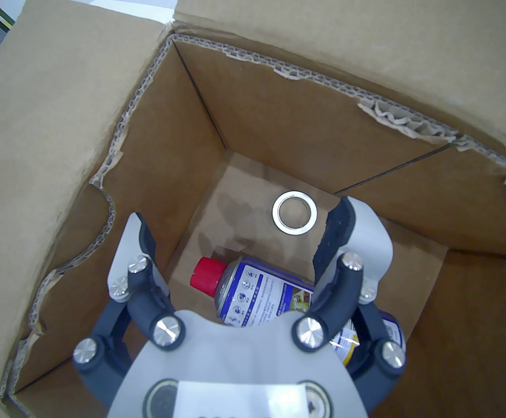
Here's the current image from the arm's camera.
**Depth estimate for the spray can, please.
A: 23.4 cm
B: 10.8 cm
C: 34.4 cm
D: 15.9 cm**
D

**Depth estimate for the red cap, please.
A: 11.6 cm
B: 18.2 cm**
B

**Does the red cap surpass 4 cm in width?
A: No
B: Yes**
A

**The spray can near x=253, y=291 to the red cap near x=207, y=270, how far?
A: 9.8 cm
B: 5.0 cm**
B

